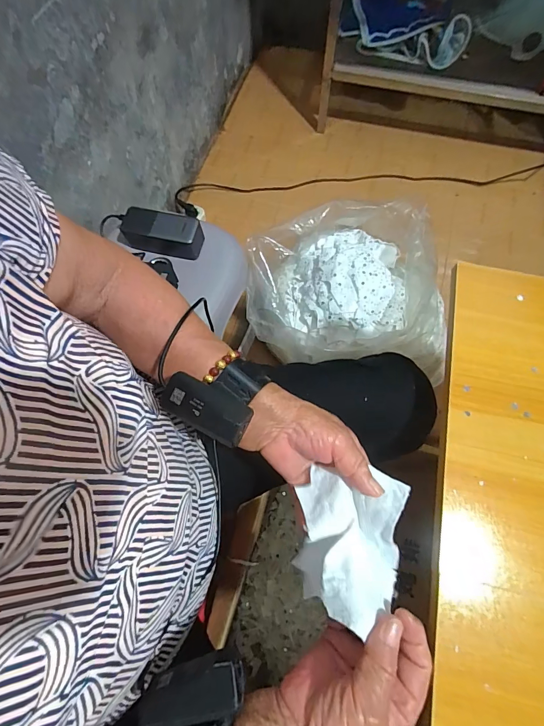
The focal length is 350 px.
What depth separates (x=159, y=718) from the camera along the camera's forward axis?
0.762 ft

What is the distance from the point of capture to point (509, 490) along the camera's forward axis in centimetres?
29.4

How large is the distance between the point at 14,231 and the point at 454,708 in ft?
1.349

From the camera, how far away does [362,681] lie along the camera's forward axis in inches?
9.05

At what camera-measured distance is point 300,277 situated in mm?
716

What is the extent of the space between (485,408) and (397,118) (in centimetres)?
110.1

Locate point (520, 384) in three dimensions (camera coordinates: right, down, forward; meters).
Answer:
(0.229, 0.020, 0.323)

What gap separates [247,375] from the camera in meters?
0.299

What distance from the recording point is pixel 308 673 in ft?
0.827

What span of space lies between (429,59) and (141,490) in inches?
45.36

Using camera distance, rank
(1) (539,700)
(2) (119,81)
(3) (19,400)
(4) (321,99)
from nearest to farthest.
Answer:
(3) (19,400) < (1) (539,700) < (2) (119,81) < (4) (321,99)

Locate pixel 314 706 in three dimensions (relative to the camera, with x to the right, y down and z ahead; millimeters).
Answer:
(28, 227, 232)

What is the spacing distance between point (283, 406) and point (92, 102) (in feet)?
2.249

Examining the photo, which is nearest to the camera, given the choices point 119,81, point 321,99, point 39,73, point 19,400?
point 19,400

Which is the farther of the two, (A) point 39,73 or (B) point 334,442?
(A) point 39,73

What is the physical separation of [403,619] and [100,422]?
24.9 centimetres

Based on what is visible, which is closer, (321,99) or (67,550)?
(67,550)

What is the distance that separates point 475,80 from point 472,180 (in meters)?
0.235

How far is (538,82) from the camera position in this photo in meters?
0.856

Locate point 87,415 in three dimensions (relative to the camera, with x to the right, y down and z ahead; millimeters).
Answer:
(-103, 30, 196)

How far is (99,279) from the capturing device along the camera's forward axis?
291 millimetres

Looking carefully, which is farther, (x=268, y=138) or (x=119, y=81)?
(x=268, y=138)

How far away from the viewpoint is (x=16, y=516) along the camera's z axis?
0.512 ft
